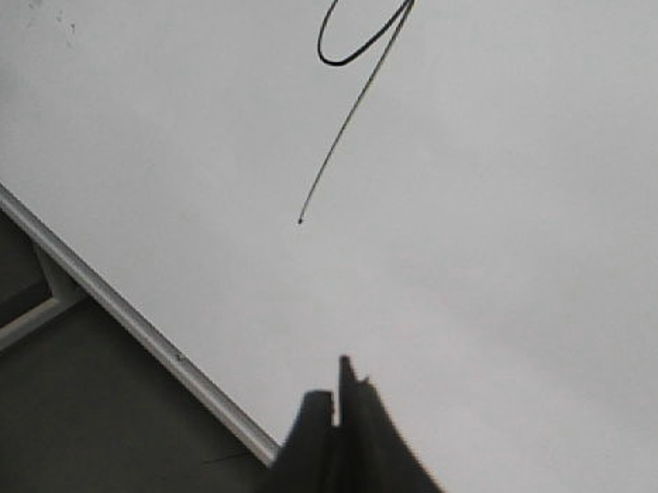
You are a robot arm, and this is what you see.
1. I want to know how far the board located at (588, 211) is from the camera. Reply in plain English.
I'd say 32.6 cm.
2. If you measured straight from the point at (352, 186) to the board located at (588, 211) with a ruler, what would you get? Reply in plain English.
Estimated: 13.2 cm.
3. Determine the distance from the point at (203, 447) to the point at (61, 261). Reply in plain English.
My estimate is 70.0 cm.
